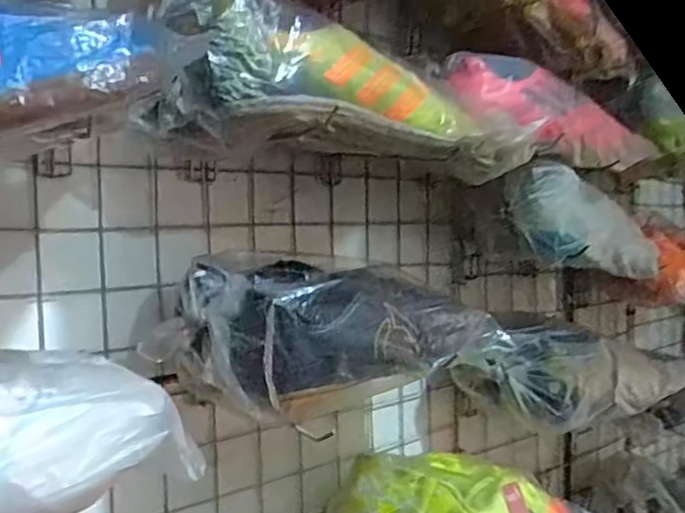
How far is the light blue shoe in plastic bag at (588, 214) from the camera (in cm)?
74.1
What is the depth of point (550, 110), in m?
0.652
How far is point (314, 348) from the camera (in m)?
0.506
